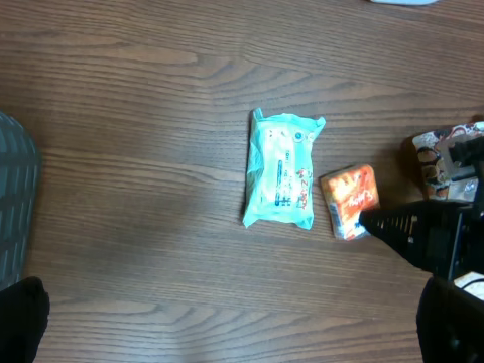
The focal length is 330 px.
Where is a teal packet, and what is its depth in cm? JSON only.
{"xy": [285, 132], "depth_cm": 35.3}
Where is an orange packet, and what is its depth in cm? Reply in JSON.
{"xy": [348, 186], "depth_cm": 36.1}
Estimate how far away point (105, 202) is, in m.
0.360
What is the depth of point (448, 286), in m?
0.082
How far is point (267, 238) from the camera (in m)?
0.383
